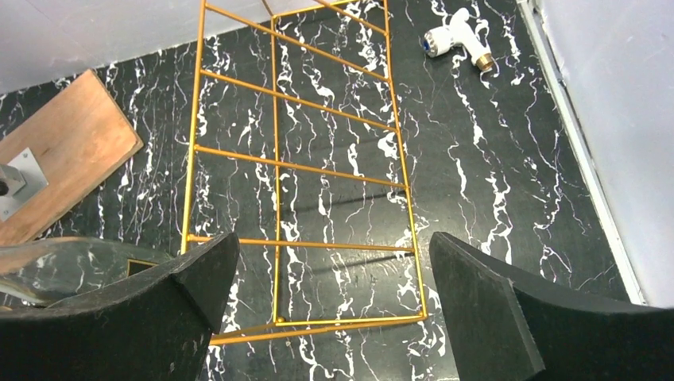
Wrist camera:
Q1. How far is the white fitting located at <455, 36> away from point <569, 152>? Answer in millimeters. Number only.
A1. 230

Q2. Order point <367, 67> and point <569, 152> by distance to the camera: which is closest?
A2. point <569, 152>

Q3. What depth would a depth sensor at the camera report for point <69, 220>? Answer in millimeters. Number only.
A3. 577

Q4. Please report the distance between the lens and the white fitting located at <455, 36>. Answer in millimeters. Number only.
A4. 509

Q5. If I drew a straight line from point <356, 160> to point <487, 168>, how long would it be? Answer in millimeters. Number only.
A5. 181

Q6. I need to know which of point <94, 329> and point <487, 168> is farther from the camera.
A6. point <487, 168>

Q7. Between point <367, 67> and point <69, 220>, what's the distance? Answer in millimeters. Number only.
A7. 559

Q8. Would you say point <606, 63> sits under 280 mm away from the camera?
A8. no

